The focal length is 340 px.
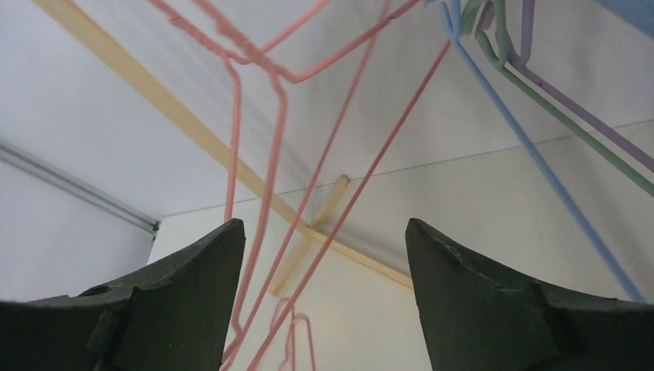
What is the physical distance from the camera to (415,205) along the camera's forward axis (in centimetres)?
61.0

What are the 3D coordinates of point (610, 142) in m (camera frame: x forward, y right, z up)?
(0.519, 0.447, 0.067)

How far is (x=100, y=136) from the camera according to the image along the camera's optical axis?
64.3 cm

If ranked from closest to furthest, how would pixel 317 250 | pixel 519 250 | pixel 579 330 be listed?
pixel 579 330 → pixel 519 250 → pixel 317 250

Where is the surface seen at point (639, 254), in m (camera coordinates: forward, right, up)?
(0.433, 0.411, -0.091)

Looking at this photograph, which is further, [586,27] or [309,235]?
[309,235]

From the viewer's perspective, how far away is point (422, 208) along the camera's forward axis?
23.69 inches

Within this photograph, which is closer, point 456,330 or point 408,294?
point 456,330

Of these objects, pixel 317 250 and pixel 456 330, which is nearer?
pixel 456 330

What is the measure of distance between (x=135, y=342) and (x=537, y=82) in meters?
0.56

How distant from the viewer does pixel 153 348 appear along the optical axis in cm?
7.0

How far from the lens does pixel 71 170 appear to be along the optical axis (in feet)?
2.47

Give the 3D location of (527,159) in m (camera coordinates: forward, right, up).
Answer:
(0.564, 0.341, 0.045)

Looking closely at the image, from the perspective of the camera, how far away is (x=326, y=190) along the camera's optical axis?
723mm

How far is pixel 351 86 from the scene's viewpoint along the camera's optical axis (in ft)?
1.65

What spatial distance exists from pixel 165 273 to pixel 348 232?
568mm

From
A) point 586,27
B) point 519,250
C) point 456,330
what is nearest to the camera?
point 456,330

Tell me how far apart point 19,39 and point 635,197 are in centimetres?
89.5

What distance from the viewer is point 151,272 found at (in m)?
0.09

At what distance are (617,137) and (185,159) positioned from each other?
768 mm

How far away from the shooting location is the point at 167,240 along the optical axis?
0.87 m

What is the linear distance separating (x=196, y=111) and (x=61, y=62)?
0.642ft

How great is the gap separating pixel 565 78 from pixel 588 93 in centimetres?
5.3
